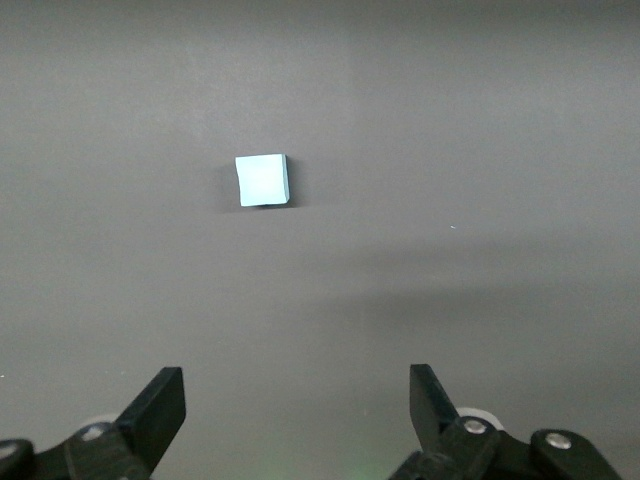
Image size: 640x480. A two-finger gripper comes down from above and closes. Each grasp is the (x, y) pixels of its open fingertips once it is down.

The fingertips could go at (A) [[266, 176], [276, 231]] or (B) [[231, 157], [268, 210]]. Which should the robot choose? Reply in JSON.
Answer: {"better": "B", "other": "finger_hits_object"}

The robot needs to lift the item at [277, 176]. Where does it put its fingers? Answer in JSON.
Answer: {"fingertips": [[235, 181], [295, 177]]}

